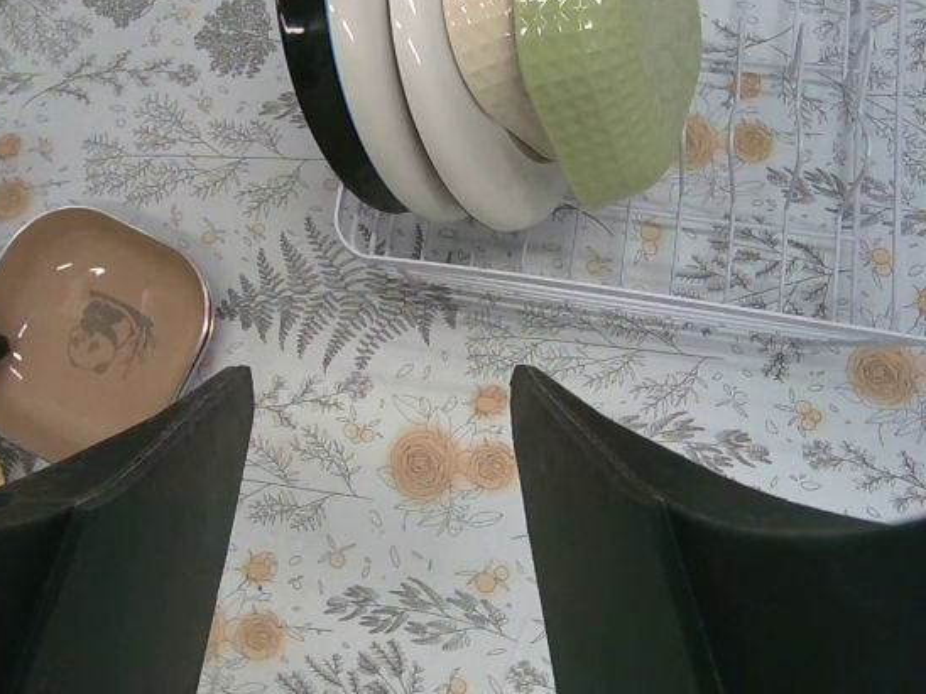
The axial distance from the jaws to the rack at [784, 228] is 214 mm.
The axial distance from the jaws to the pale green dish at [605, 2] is 166 mm.
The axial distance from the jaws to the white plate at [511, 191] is 170 mm.
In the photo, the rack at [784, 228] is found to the right of the gripper.
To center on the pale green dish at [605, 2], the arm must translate right.
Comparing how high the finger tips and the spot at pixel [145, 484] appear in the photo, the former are higher.
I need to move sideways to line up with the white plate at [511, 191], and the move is 62 mm right.
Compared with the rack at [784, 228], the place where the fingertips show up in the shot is lower.
